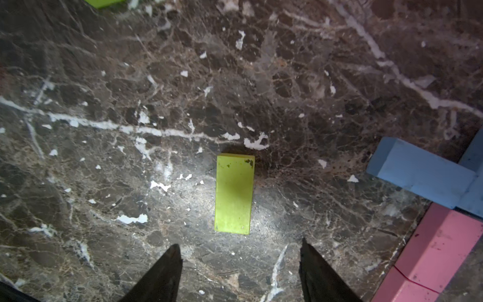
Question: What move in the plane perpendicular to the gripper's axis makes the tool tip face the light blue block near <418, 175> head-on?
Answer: 12.9 cm to the right, then 2.1 cm up.

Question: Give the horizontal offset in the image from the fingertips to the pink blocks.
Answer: 15.3 cm to the right.

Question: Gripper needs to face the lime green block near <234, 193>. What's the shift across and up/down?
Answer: 0.5 cm to the left, then 0.3 cm up.

